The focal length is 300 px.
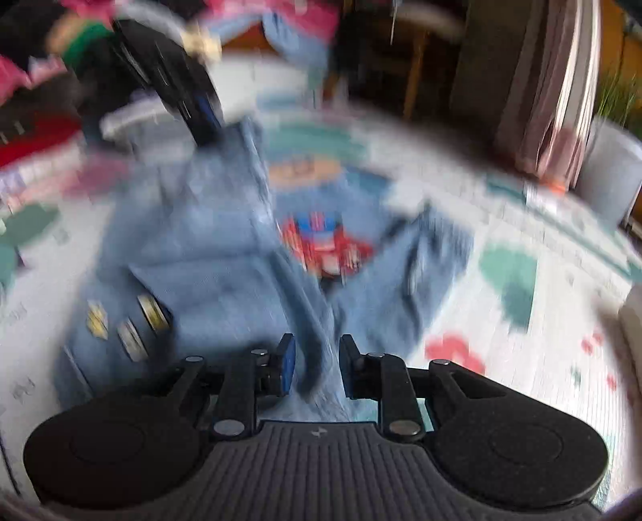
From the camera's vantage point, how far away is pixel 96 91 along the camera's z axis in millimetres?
173

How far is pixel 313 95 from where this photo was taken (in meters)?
1.066

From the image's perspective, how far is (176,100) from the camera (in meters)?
0.163

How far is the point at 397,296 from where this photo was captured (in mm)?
235

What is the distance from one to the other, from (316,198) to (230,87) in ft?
2.356

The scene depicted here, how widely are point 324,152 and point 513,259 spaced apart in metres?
0.378

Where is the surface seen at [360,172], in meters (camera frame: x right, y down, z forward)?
(0.078, -0.163, 0.479)

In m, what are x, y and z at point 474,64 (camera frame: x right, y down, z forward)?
(0.711, -0.908, 0.938)

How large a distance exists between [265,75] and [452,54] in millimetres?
798

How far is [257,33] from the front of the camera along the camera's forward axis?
2.370 ft

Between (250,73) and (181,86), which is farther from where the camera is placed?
(250,73)

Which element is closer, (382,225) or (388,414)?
(388,414)

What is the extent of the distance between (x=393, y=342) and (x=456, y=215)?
29.1cm

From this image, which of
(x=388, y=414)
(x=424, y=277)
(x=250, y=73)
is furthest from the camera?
(x=250, y=73)

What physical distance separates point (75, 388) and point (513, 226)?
607mm

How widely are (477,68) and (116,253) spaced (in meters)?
1.443

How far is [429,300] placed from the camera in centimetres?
22.9

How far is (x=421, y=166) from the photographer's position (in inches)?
22.06

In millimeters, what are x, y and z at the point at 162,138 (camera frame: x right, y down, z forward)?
(-308, -267, 510)

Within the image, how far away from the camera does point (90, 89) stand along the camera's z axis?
169 mm

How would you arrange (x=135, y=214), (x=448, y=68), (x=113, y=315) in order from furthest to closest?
1. (x=448, y=68)
2. (x=135, y=214)
3. (x=113, y=315)

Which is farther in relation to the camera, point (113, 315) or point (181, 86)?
point (113, 315)

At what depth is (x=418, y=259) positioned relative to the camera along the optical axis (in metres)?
0.273
